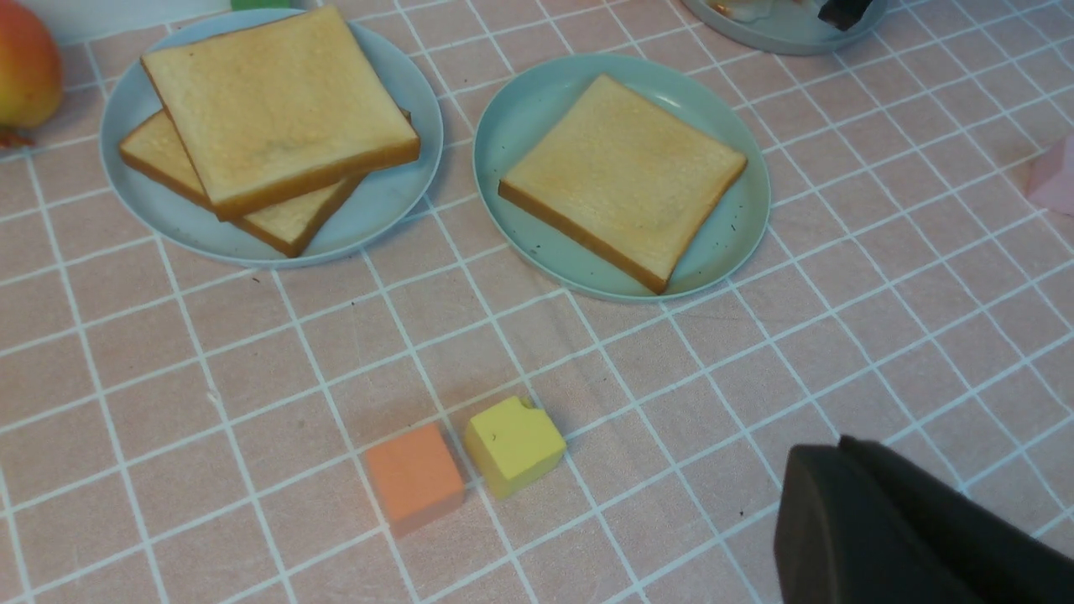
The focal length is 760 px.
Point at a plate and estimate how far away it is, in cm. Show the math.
Pixel: (534, 99)
Opposite edges: (495, 95), (747, 258)
Span in pixels = sqrt((747 - 495)**2 + (258 - 95)**2) = 300 px
True span ~ 18.9 cm
Distance = focal length * true span / span in pixels = 760 * 18.9 / 300 = 47.9 cm
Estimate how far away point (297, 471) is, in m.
0.365
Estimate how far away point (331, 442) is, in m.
0.374
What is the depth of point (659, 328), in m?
0.447
